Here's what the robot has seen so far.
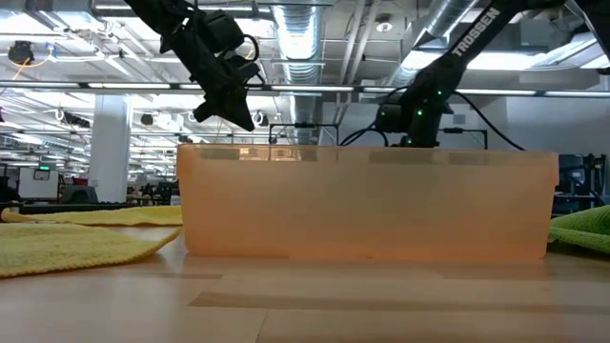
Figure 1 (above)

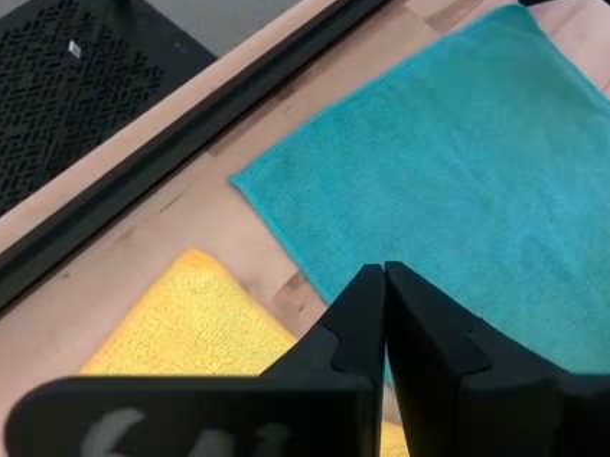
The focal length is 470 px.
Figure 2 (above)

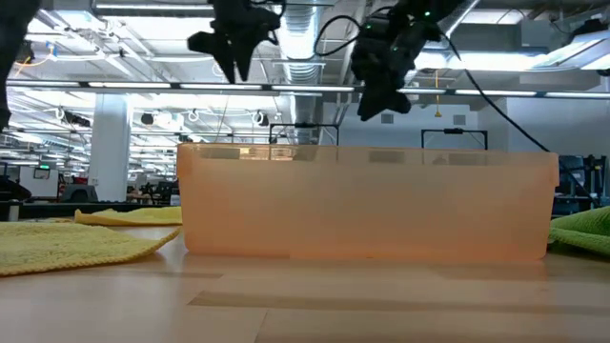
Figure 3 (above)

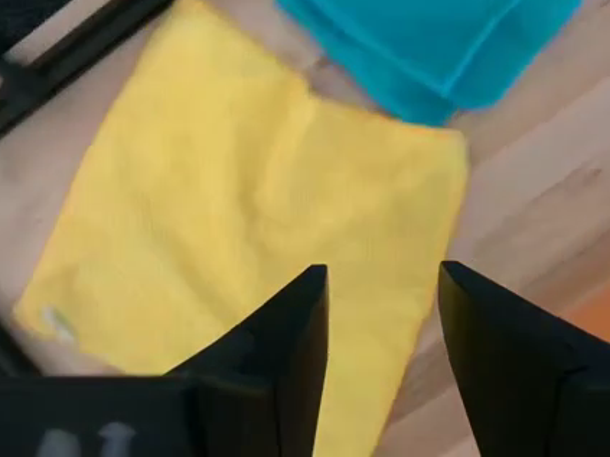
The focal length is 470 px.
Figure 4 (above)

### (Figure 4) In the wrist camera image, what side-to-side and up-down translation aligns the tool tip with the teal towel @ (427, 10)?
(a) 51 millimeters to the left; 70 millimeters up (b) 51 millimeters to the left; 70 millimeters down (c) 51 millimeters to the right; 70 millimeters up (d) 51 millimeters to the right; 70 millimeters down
(c)

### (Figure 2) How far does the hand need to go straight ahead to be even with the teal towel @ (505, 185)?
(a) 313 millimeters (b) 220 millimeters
(b)

